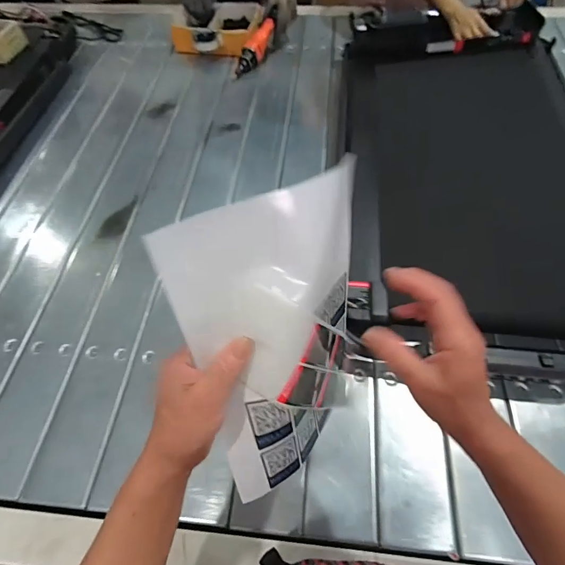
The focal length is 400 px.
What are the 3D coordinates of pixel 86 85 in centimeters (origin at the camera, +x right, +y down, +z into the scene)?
(-59.2, -59.4, 120.0)

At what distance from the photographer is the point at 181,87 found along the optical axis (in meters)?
1.191

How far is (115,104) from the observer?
1.128m

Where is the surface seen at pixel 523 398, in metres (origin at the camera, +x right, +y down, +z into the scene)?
(0.378, 0.182, 0.622)

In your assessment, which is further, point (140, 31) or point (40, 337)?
point (140, 31)

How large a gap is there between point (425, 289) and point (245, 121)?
0.890 meters

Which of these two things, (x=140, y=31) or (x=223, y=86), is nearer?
(x=223, y=86)

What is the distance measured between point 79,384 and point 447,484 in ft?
1.922

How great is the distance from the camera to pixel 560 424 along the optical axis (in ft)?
1.965

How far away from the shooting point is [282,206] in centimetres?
27.0

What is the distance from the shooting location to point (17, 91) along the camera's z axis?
41.80 inches

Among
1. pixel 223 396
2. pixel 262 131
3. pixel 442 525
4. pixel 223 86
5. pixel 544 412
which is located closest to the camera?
pixel 223 396

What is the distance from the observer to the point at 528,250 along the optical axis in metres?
0.824

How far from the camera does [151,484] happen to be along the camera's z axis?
10.97 inches

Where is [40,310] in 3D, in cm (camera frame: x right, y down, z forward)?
(-45.5, 5.2, 74.8)

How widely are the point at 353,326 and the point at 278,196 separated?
40.8 centimetres

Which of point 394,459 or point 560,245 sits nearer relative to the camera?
point 394,459

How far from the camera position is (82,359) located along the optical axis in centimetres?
67.6

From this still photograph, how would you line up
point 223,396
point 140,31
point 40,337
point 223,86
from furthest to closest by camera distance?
point 140,31, point 223,86, point 40,337, point 223,396

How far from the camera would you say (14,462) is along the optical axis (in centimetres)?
59.3

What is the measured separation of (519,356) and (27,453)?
759 mm

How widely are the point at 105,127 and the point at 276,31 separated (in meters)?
0.605

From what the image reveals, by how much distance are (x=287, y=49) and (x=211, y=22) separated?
268mm
